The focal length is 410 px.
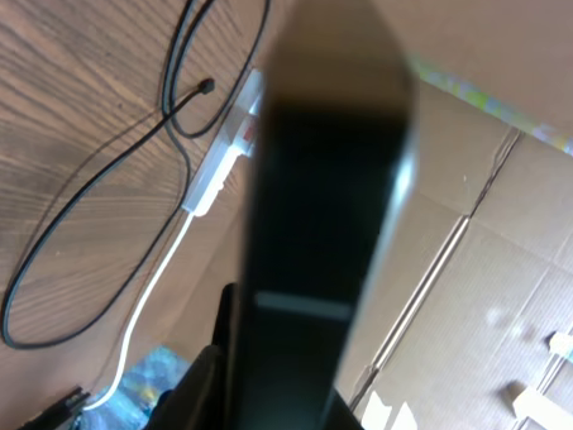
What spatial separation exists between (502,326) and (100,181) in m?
0.884

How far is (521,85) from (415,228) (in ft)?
1.106

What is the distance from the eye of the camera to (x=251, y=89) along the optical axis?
519 mm

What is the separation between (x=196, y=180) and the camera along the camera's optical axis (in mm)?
533

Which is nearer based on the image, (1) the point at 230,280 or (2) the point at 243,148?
(2) the point at 243,148

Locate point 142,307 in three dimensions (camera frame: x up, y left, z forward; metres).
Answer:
(-0.143, 0.222, 0.616)

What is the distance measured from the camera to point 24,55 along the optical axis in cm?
19.7

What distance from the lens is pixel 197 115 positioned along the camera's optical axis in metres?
0.437

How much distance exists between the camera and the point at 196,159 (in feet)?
1.653

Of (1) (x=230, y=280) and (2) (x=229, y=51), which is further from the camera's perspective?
(1) (x=230, y=280)

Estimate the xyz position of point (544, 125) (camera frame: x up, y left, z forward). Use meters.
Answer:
(0.177, -0.511, 0.846)

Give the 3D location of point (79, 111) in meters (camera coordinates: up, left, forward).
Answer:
(0.067, 0.134, 0.257)

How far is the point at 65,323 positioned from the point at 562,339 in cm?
95.1

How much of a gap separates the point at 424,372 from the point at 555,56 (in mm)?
654

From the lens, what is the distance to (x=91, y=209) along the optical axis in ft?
1.091

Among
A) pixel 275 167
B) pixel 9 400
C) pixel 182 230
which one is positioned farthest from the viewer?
pixel 182 230

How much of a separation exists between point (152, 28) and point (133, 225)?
0.713 feet

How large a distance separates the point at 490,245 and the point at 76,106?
87.8 centimetres

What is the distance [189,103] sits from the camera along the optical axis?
401mm

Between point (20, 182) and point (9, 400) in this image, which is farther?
point (9, 400)

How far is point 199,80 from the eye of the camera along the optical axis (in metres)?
0.396

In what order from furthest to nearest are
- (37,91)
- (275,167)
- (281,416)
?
1. (37,91)
2. (281,416)
3. (275,167)

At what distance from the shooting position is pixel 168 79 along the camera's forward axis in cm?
33.7
